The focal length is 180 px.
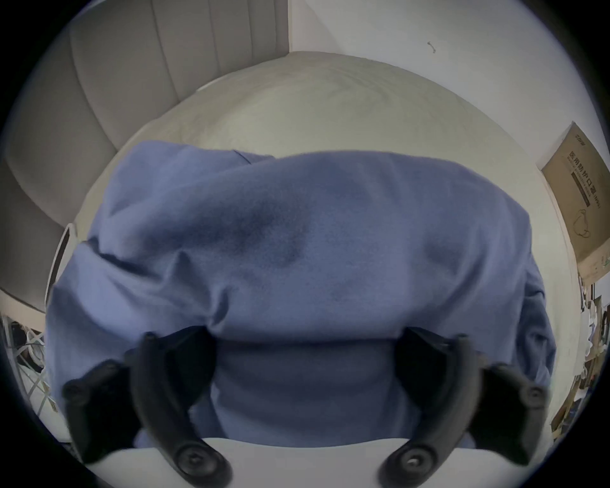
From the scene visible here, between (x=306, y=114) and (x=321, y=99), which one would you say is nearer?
(x=306, y=114)

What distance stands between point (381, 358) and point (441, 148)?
0.220 metres

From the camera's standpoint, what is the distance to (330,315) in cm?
7.6

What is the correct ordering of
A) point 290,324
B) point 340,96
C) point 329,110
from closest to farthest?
point 290,324 → point 329,110 → point 340,96

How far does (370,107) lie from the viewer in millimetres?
180

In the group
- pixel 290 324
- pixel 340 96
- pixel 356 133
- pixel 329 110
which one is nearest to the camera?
pixel 290 324

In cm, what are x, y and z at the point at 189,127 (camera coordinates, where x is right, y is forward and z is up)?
(-14.7, 16.7, 14.9)

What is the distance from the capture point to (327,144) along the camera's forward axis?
0.138 m

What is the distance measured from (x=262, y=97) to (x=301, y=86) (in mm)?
69

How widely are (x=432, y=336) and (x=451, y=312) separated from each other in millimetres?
33

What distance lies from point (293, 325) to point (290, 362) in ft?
0.071

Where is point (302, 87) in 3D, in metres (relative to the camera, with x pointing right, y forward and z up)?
(-0.005, 0.207, 0.239)

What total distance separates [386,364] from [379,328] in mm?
23

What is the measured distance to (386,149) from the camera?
0.139m

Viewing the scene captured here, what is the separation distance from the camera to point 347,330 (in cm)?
7.6

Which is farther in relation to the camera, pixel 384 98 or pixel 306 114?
pixel 384 98

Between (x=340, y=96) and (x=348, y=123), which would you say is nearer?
(x=348, y=123)

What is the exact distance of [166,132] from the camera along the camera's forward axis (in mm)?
171

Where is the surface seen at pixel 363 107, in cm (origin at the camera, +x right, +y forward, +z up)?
(7.4, 17.7, 17.3)

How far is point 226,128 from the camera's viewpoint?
155mm

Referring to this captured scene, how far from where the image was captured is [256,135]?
14.5 cm

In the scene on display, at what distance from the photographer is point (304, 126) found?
151mm

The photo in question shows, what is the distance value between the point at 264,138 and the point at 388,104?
20.0cm
